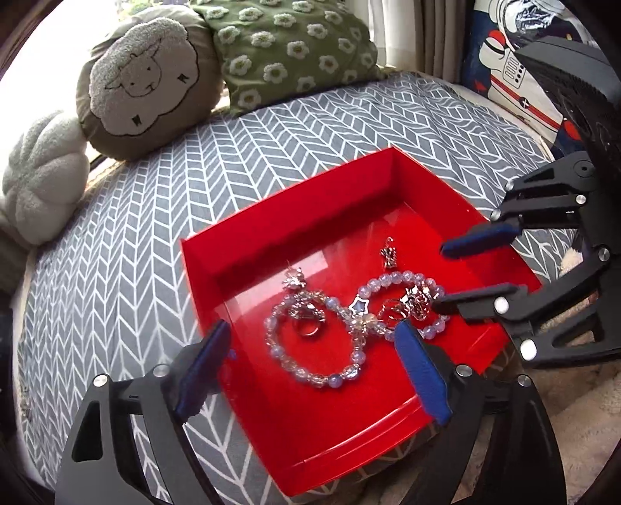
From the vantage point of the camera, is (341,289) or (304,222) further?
(304,222)

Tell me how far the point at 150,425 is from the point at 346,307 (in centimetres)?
14.4

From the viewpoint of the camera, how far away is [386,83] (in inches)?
17.32

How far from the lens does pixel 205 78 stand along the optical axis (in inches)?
13.57

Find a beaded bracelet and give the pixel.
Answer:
[310,368]

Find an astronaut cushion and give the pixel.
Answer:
(516, 70)

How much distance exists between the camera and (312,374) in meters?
0.144

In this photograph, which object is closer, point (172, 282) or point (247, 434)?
point (247, 434)

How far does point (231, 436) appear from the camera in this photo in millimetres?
127

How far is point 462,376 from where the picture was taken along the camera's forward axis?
6.5cm

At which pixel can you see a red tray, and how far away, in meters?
(294, 229), 0.207 meters

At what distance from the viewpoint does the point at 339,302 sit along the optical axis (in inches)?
6.70

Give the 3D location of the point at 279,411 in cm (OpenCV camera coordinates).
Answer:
(-2.0, 10.3, 13.6)

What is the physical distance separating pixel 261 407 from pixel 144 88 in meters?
0.516

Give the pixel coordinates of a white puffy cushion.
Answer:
(39,179)

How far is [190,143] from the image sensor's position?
361mm

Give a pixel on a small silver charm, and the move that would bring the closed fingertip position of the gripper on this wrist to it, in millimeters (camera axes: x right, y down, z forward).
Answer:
(388, 255), offset (64, -37, 56)

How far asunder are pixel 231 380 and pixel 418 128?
15.43 inches

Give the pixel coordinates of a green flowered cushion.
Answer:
[287,51]

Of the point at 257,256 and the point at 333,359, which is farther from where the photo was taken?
the point at 257,256

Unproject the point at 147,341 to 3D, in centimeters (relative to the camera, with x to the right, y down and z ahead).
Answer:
(-14.9, 7.6, 17.2)

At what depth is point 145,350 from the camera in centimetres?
16.8

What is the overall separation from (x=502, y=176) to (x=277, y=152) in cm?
31.7
